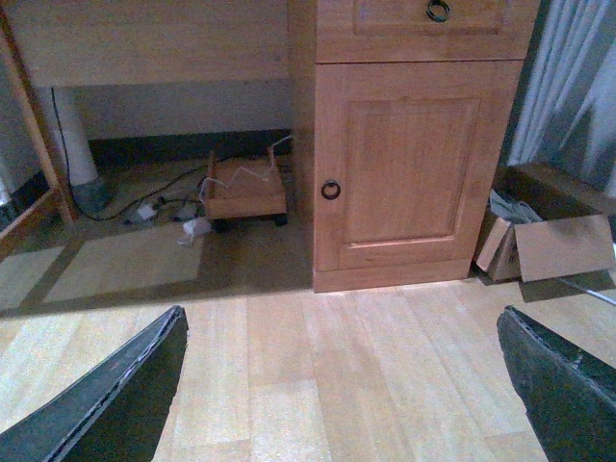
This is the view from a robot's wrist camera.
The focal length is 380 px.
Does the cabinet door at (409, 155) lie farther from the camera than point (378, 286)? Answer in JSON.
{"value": false}
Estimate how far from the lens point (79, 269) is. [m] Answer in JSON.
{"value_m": 1.080}
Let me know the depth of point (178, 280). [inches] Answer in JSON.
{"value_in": 40.5}
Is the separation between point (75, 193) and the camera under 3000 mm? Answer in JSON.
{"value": true}
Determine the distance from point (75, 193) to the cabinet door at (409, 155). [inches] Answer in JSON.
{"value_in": 46.9}
